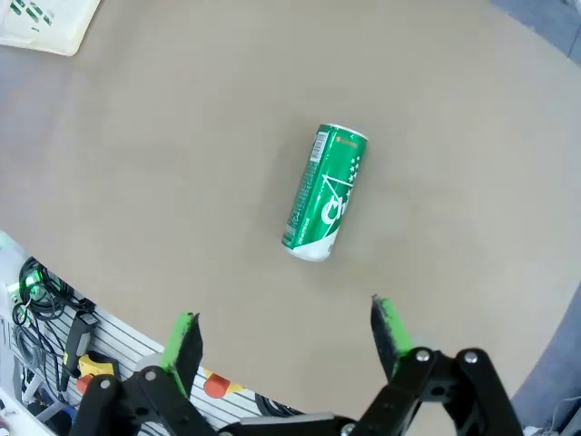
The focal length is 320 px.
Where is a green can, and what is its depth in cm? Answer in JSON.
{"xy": [325, 192], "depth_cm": 30.4}
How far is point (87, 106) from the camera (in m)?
0.383
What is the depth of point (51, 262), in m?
0.427
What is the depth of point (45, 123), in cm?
39.9
